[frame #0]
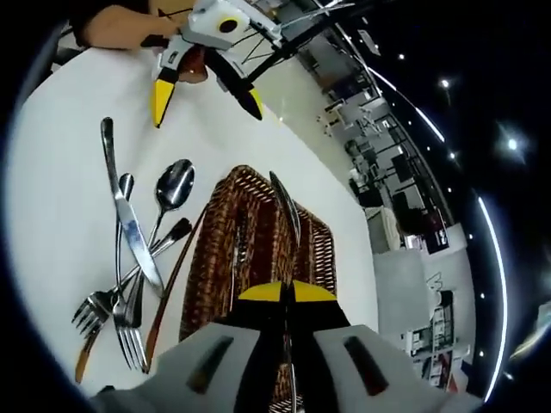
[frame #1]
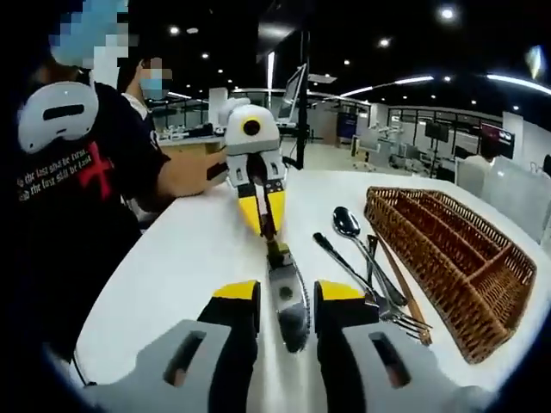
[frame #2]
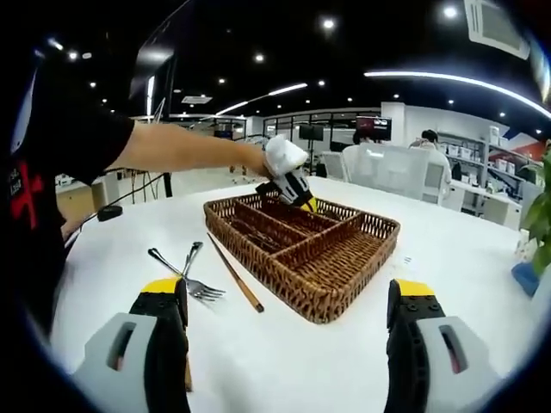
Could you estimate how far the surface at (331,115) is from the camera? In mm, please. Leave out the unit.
5144
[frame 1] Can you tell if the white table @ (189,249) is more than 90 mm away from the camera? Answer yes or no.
yes
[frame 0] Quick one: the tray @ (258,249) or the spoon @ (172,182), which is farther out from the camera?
tray
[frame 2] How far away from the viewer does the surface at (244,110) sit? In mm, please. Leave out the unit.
5440
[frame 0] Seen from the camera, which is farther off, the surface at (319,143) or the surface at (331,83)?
surface at (331,83)
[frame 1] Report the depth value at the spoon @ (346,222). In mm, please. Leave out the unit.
273
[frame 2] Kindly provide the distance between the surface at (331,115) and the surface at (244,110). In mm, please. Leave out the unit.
2812
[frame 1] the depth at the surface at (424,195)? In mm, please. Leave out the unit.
332
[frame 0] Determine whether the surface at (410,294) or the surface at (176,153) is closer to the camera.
surface at (176,153)
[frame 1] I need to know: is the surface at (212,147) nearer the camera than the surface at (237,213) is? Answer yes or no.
no
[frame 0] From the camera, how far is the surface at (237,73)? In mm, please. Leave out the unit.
200
